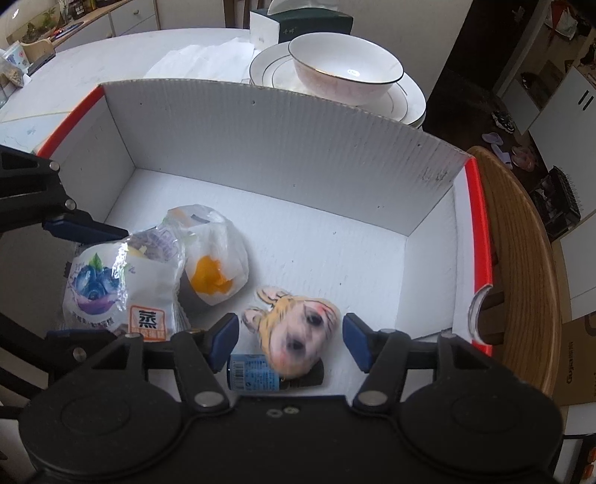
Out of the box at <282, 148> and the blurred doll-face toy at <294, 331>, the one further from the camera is the box.
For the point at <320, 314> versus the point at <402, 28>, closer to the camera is the point at <320, 314>.
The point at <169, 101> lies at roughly 0.163 metres from the camera.
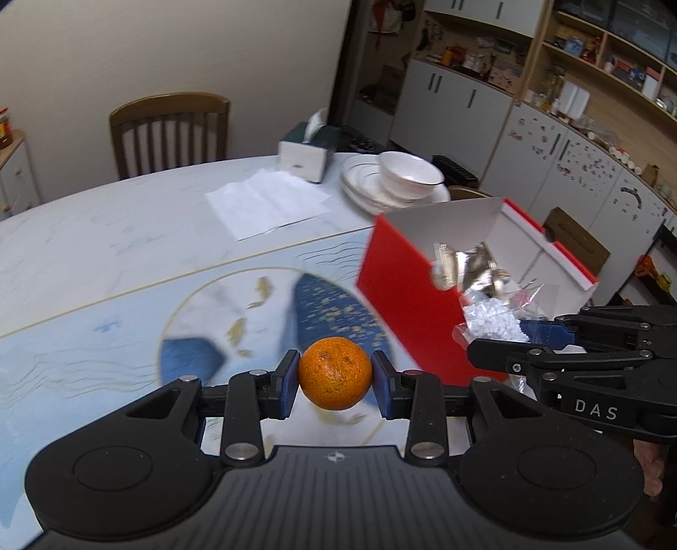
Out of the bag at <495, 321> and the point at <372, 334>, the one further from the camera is the point at <372, 334>.
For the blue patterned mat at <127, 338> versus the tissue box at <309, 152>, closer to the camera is the blue patterned mat.
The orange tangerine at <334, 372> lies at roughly 0.129 metres from the camera.
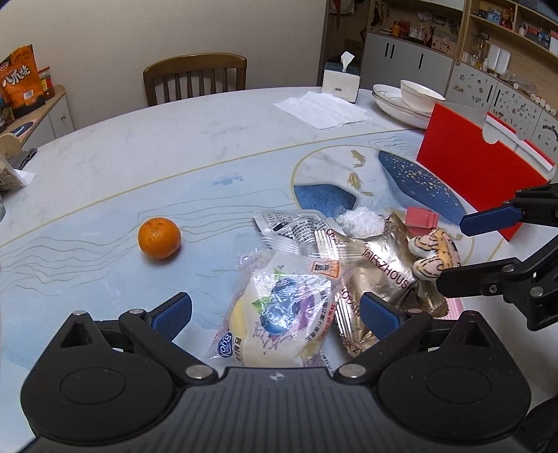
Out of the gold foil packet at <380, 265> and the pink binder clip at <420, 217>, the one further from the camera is the pink binder clip.
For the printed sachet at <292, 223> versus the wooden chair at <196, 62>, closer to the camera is the printed sachet.
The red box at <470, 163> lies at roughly 0.290 metres from the camera.
